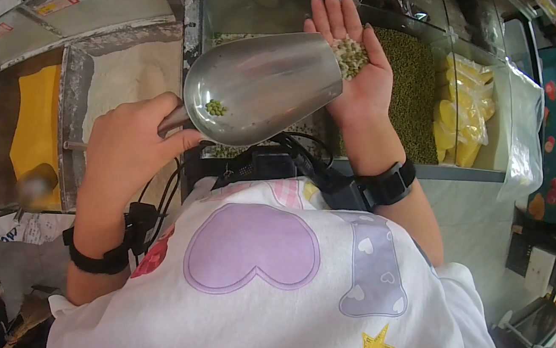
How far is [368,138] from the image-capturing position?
25.3 centimetres

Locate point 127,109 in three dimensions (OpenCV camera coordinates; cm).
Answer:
(-12.1, -5.6, 18.3)

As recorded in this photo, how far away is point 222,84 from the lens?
24.8 cm

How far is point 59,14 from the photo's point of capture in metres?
0.29

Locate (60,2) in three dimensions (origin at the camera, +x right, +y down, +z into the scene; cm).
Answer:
(-35.5, -31.9, 25.9)

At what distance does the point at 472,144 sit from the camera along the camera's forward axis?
594 mm

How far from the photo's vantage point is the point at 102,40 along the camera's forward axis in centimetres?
43.6

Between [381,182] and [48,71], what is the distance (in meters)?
0.86

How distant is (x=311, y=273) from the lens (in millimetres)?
149

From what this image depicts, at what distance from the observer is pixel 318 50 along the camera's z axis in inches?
9.33

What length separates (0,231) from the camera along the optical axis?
2.372ft

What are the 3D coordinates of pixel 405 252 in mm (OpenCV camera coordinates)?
(92, 53, 163)

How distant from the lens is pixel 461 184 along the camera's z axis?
1308mm
